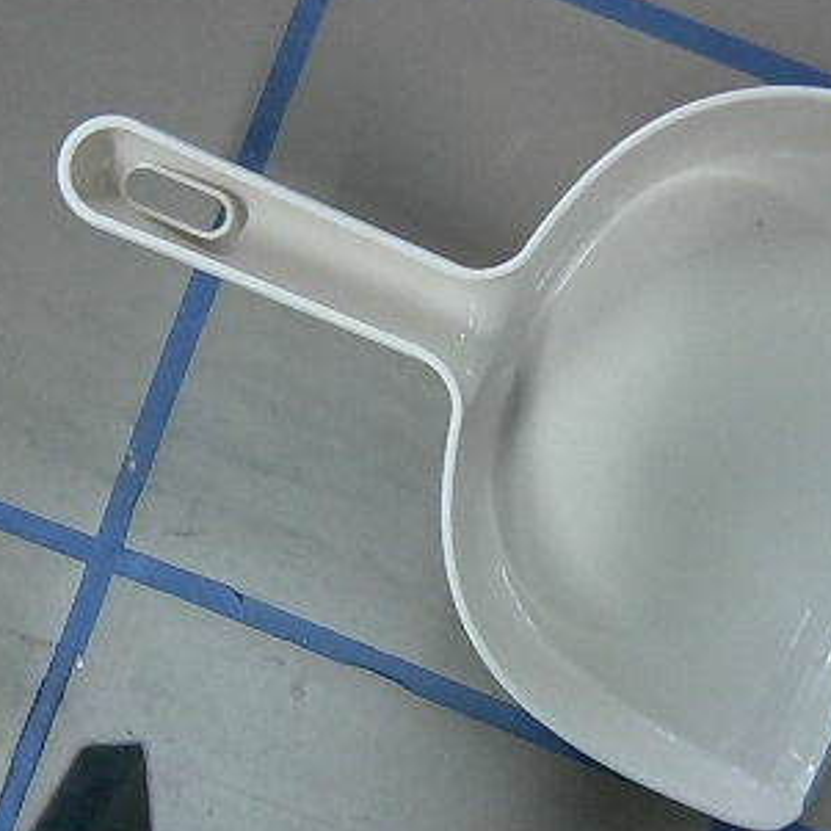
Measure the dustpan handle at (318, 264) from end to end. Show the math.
Real size ≈ 16.0 cm
Edges: (61, 149), (482, 337)
Apparent size = √((482 - 61)² + (337 - 149)²) = 461 px
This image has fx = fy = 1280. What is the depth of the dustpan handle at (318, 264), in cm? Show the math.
Depth = focal length × real size / apparent size = 1280 × 16.0 / 461 = 44.4 cm
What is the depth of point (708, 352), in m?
0.442
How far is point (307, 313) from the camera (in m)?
0.445
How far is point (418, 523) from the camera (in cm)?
44.7
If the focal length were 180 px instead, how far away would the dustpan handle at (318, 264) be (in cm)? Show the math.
Depth = focal length × real size / apparent size = 180 × 16.0 / 461 = 6.2 cm
